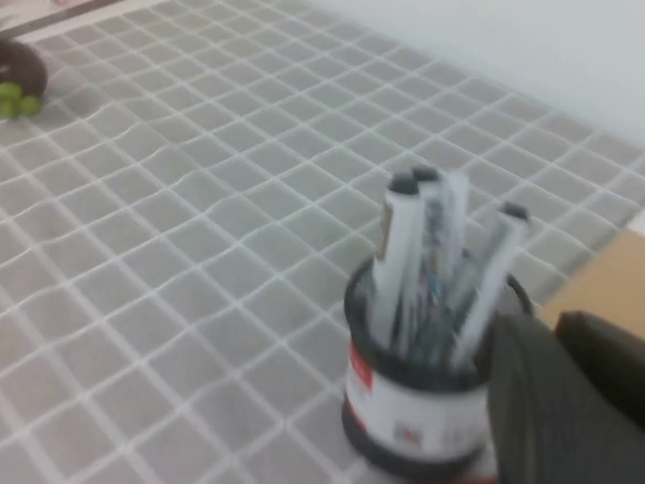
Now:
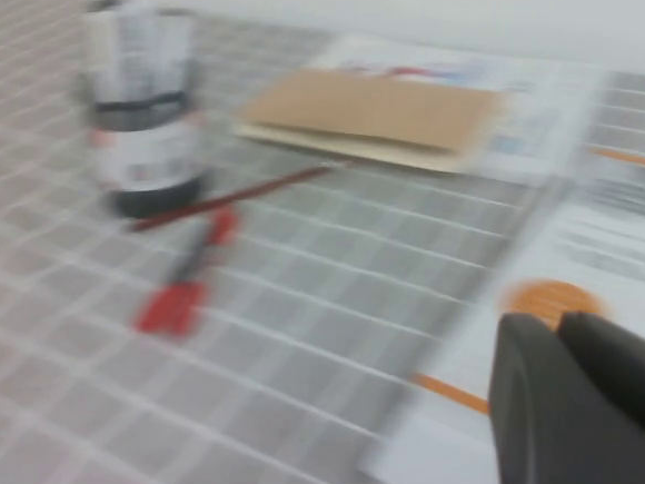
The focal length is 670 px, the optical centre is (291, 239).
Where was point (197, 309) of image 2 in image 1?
out of view
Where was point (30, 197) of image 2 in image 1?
[236, 369]
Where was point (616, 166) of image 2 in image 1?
out of view
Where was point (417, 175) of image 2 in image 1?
out of view
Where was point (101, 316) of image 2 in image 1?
out of view
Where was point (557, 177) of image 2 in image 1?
out of view
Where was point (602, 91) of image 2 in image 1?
out of view
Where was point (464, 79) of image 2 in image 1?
out of view
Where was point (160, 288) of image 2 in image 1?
out of view
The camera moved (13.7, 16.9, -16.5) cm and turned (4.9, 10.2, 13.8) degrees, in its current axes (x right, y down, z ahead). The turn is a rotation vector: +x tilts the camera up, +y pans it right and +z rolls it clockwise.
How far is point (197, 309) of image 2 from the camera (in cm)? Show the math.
Match in image 1: out of view, so can't triangulate
Estimated depth ≈ 43.6 cm
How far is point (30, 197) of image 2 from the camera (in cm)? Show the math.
Match in image 1: (236, 369)
Lens distortion: small
Corrected for the turn = (236, 369) rotated by (-4.9, -10.2, -13.8) degrees = (153, 458)
Shift in y = 458 - 197 = 261 px
Pixels from centre = 458 - 239 = 219 px
Depth = (focal length * move down - pixels from centre * move ahead) / shift = (670 * 16.9 - 219 * (-16.5)) / 261 = (11323 - (-3613.5)) / 261 = 14936.5 / 261 = 57.2 cm
